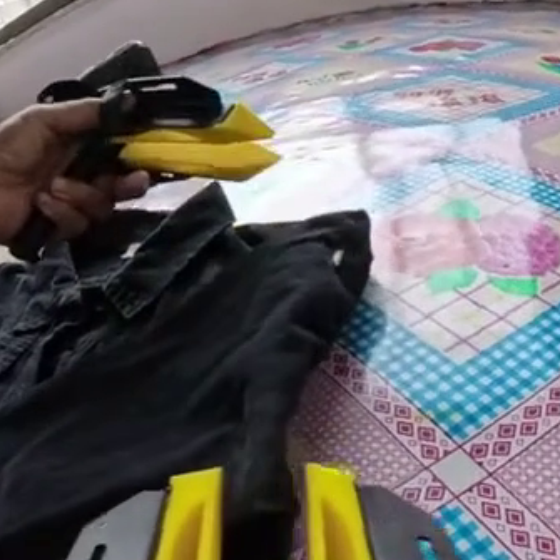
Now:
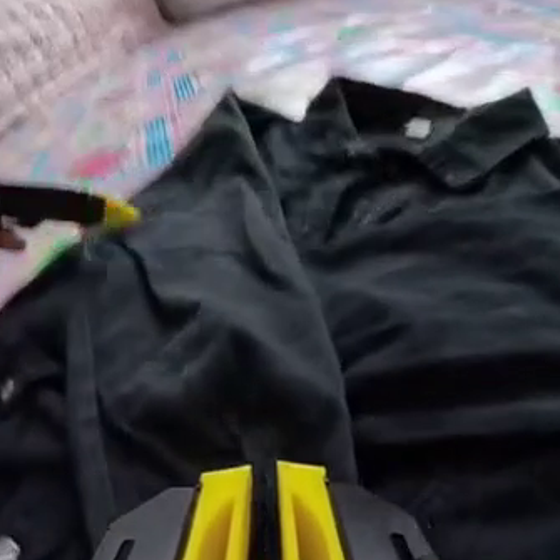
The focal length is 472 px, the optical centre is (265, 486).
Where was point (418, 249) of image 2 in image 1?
[83, 404]
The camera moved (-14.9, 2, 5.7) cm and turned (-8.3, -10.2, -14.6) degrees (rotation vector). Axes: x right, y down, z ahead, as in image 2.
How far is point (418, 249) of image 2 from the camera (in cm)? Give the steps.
Match in image 1: (83, 404)
Lens distortion: too large to triangulate
Estimated depth ≈ 27.5 cm
